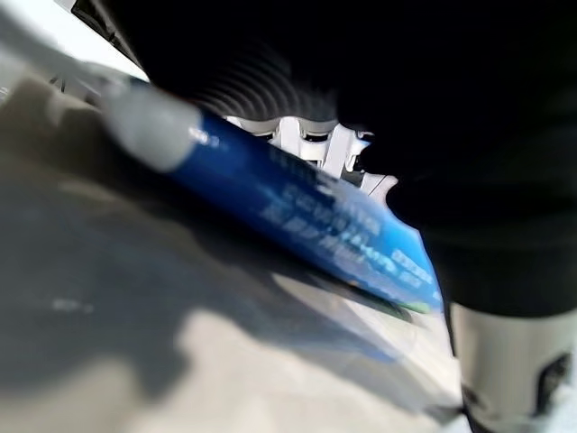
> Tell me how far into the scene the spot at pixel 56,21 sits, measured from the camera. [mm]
136mm
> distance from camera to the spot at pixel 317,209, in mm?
84mm
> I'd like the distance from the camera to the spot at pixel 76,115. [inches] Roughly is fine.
3in
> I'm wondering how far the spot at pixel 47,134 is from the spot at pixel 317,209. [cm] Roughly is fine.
7cm
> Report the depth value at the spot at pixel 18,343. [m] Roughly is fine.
0.04m
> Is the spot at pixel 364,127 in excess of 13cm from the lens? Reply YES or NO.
NO
